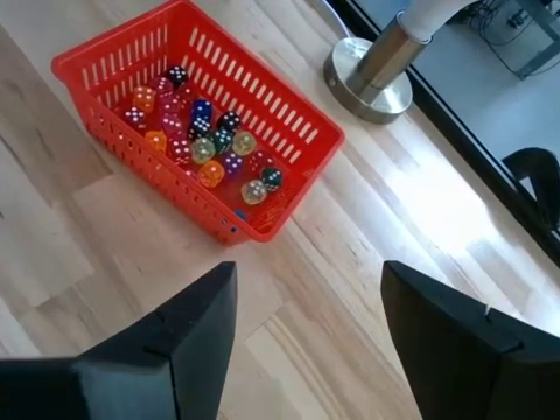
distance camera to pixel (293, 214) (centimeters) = 29.4
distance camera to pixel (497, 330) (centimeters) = 6.5
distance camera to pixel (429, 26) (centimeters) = 31.7
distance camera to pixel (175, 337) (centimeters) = 6.3
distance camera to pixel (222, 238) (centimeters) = 24.7
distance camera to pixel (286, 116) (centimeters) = 27.9
